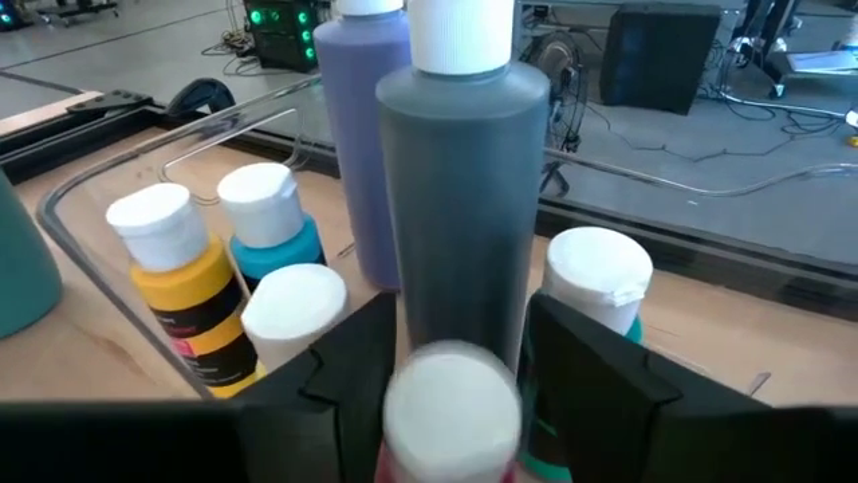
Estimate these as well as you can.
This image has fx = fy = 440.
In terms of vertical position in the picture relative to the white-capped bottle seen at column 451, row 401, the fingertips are further up.
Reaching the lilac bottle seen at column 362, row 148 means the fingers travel 4 cm to the left, 2 cm up and 10 cm forward.
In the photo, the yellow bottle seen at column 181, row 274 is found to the left of the gripper.
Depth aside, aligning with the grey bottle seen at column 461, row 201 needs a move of 0 cm to the left and 2 cm up.
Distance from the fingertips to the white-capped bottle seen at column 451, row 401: 3 cm.
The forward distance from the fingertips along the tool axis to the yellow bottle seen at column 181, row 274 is 5 cm.
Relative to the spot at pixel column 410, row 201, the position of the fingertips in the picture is lower.
